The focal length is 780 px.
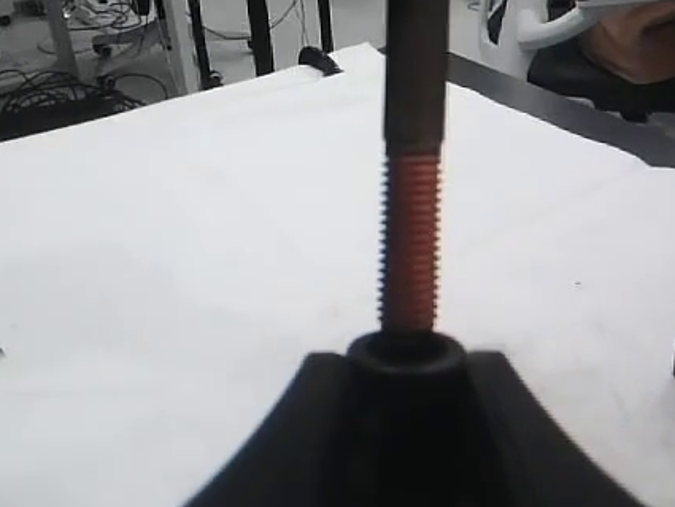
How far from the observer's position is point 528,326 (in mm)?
480

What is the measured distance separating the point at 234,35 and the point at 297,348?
8.980ft

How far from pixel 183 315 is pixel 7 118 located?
1868 mm

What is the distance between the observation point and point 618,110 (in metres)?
1.64

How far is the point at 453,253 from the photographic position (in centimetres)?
55.1

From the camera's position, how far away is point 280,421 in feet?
0.32

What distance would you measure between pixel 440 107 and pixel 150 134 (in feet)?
2.18

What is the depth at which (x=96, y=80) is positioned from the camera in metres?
2.85

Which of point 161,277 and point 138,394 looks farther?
point 161,277

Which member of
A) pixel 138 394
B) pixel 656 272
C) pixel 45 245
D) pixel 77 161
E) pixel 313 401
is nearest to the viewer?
pixel 313 401

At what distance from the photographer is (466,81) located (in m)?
0.82

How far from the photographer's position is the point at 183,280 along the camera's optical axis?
0.55 metres

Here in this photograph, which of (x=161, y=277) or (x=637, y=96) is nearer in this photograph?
(x=161, y=277)

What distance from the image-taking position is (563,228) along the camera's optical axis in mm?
568

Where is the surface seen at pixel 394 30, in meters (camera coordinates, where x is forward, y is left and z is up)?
(0.117, -0.009, 0.034)

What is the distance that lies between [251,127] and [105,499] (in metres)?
0.42

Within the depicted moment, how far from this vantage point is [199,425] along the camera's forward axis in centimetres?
43.6

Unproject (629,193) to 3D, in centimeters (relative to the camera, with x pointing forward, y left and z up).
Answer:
(60.1, -23.1, 4.7)

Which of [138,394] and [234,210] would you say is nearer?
[138,394]

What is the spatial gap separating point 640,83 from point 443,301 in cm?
126.7

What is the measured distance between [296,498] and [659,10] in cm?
158.5

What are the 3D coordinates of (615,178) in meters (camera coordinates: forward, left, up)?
(0.622, -0.227, 0.061)

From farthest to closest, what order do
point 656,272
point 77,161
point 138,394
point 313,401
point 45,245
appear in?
point 77,161 > point 45,245 > point 656,272 > point 138,394 > point 313,401
